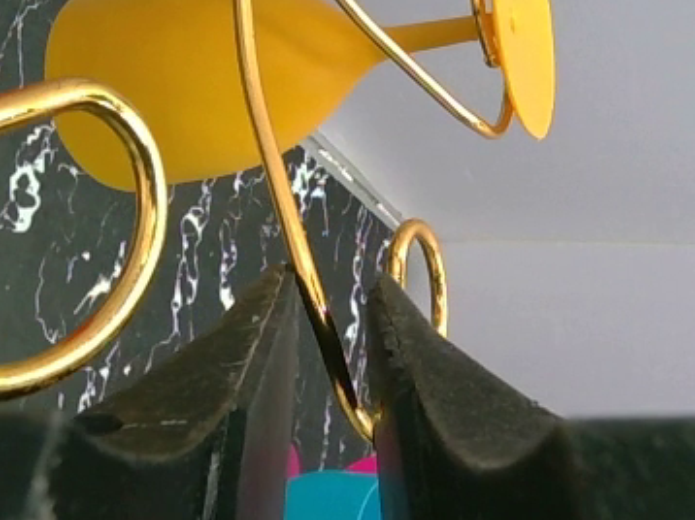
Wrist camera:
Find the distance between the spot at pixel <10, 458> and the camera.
approximately 0.033 m

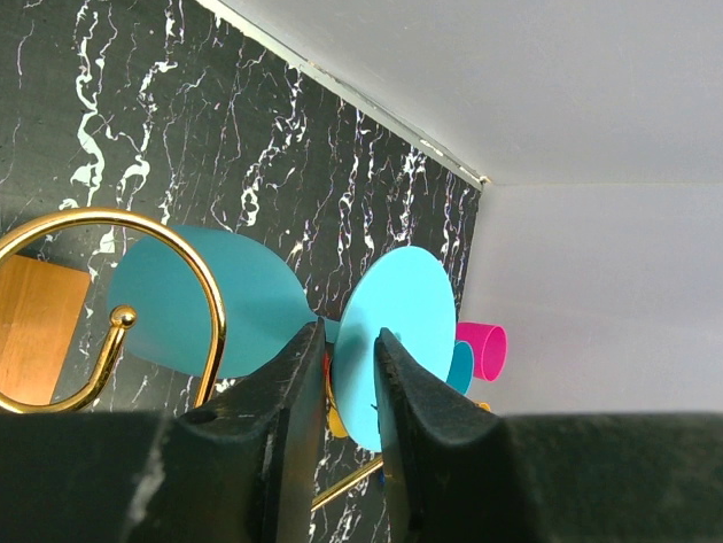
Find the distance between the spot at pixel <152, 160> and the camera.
approximately 0.420 m

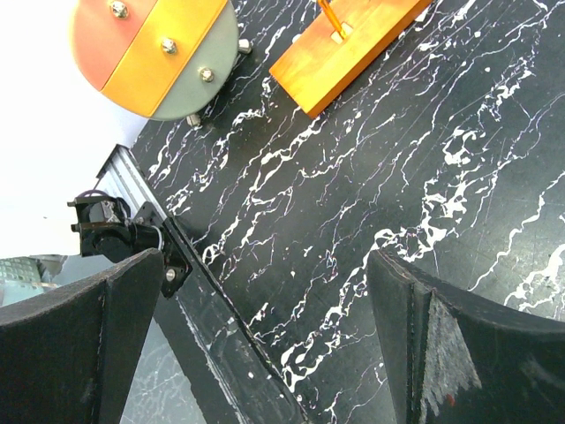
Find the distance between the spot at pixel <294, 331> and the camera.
approximately 0.416 m

